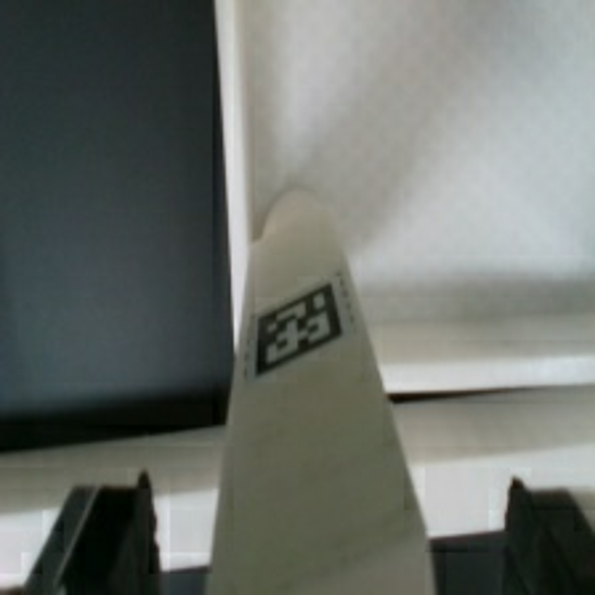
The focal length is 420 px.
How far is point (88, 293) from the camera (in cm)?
18.4
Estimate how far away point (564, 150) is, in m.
0.179
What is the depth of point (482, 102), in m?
0.174
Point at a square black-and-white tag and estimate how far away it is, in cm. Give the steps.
Pixel: (298, 322)
Edges: (255, 348), (336, 307)
Apparent size = √((336 − 255)² + (348 − 307)²) = 91 px
Real size ≈ 2.2 cm
Depth = focal length × real size / apparent size = 420 × 2.2 / 91 = 10.2 cm
